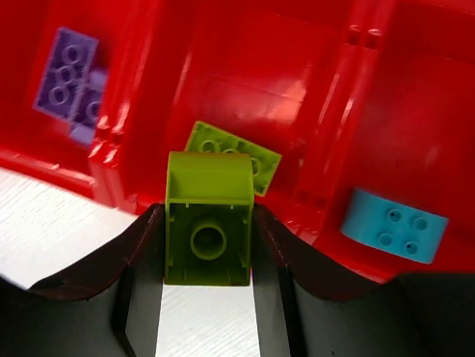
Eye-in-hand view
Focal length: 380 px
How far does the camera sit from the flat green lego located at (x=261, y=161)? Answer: 25.8 centimeters.
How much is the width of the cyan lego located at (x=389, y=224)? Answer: 3.1 centimeters.
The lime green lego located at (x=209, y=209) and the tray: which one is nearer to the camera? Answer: The lime green lego.
